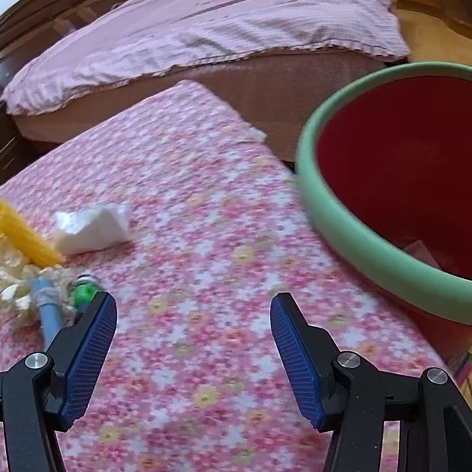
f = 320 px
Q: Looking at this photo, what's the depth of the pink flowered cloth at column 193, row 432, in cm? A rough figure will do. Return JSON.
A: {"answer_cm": 13}
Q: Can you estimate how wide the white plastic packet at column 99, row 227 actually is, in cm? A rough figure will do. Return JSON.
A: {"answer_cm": 3}
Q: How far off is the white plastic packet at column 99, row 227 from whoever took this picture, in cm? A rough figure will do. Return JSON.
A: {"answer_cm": 23}
